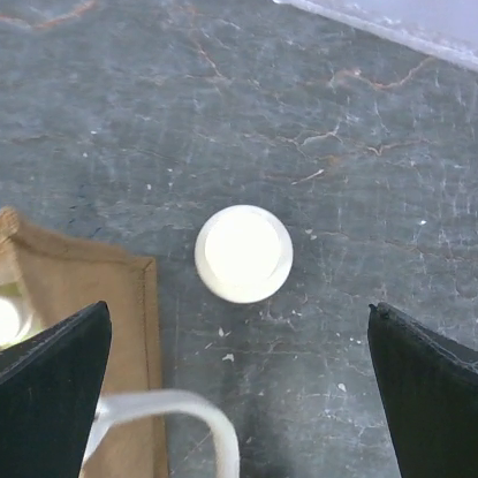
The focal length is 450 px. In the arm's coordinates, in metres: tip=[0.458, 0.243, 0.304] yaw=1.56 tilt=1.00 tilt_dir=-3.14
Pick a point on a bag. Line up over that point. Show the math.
Bag: pixel (62, 272)
Spot straight below the gripper: (247, 317)
Gap right in the picture ≈ -0.093 m
Gap up in the picture ≈ 0.024 m
Picture right, in the arm's axes = (cos(yaw), sin(yaw)) = (cos(1.56), sin(1.56)) = (0.011, 1.000)
Picture up, in the arm's axes = (-sin(yaw), cos(yaw)) = (-1.000, 0.011)
Move = gap right × picture right + gap up × picture up = -0.093 × (0.011, 1.000) + 0.024 × (-1.000, 0.011) = (-0.025, -0.093) m
New position = tip + move = (0.458, 0.243) + (-0.025, -0.093) = (0.433, 0.150) m
Distance to move = √((-0.025)² + (-0.093)²) = 0.096 m
Lined up before moving (within 0.02 m)? 0.096 ≥ 0.02, so no
